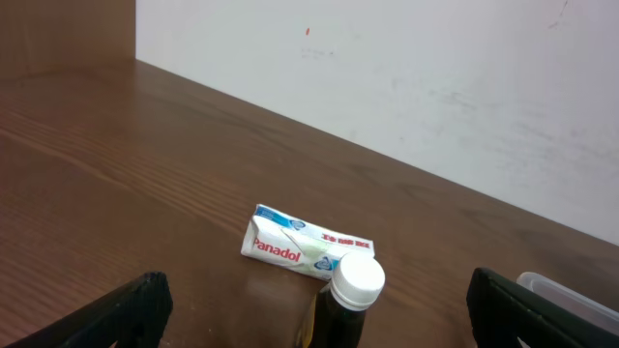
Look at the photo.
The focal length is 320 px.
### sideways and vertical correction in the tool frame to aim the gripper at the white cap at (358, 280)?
Right by 1.1 inches and down by 2.5 inches.

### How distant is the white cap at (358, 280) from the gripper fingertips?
3.8 inches.

